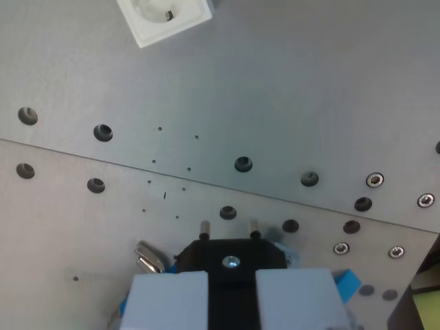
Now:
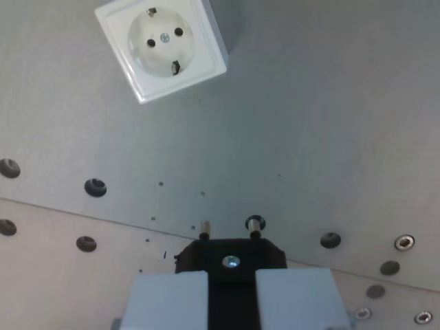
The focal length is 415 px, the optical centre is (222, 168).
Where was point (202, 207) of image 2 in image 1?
[196, 150]
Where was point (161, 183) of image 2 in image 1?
[160, 128]
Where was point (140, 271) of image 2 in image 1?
[144, 211]
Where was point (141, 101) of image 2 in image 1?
[140, 46]
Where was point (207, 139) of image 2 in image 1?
[199, 86]
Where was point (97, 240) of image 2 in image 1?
[106, 182]
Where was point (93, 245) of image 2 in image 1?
[102, 186]
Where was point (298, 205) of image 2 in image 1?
[280, 146]
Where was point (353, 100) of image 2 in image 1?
[324, 49]
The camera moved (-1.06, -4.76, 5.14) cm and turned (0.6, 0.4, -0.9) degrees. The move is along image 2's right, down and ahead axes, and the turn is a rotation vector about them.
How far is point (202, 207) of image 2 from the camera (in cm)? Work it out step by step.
In image 1: (196, 150)
Lens distortion: small
With the camera's turn undone = (196, 150) rotated by (-0.6, -0.4, 0.9) degrees = (193, 154)
Disparity in y = 154 - 207 = -53 px
Pixels from centre = 154 - 168 = -14 px
Depth = (focal length * move down - pixels from centre * move ahead) / disparity = (415 * (-4.76) - (-14) * 5.14) / (-53) = (-1975.4 - (-71.96)) / (-53) = -1903.44 / (-53) = 35.9 cm
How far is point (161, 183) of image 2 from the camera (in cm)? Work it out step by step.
In image 1: (160, 128)
Lens distortion: small
With the camera's turn undone = (160, 128) rotated by (-0.6, -0.4, 0.9) degrees = (158, 131)
Disparity in y = 131 - 183 = -52 px
Pixels from centre = 131 - 168 = -37 px
Depth = (focal length * move down - pixels from centre * move ahead) / disparity = (415 * (-4.76) - (-37) * 5.14) / (-52) = (-1975.4 - (-190.18)) / (-52) = -1785.22 / (-52) = 34.3 cm
